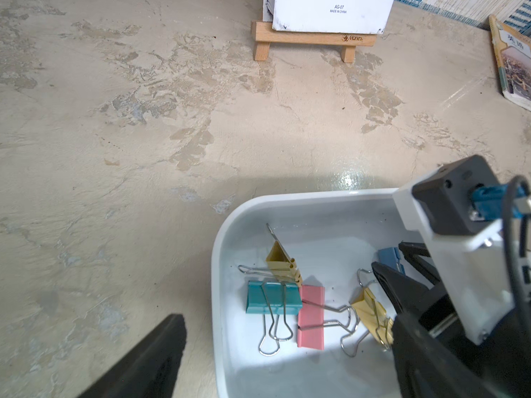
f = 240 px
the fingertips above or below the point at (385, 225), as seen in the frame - below
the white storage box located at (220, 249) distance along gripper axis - 7.7 centimeters
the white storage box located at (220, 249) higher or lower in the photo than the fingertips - higher
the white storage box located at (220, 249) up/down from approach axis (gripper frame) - 2.8 centimeters down
